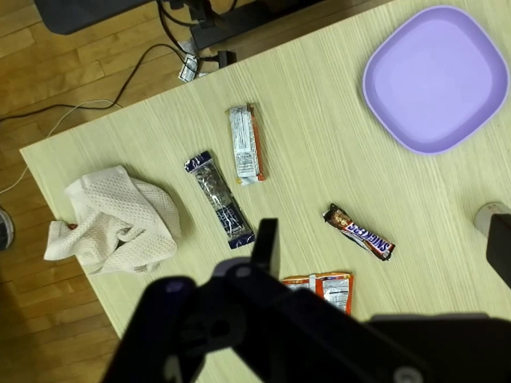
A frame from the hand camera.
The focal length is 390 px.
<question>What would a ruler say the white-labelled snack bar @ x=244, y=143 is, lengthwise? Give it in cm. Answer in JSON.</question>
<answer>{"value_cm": 11.9}</answer>
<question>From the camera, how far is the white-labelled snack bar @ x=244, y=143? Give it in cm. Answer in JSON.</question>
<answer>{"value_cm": 59.2}</answer>
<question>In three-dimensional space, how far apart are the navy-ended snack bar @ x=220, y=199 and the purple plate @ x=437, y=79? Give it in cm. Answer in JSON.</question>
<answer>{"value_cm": 38.0}</answer>
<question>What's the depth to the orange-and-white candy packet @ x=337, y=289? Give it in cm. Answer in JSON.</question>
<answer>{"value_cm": 64.2}</answer>
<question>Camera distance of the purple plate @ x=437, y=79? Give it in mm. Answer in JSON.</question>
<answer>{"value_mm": 576}</answer>
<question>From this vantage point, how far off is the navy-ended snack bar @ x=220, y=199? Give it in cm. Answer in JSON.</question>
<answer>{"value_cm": 62.4}</answer>
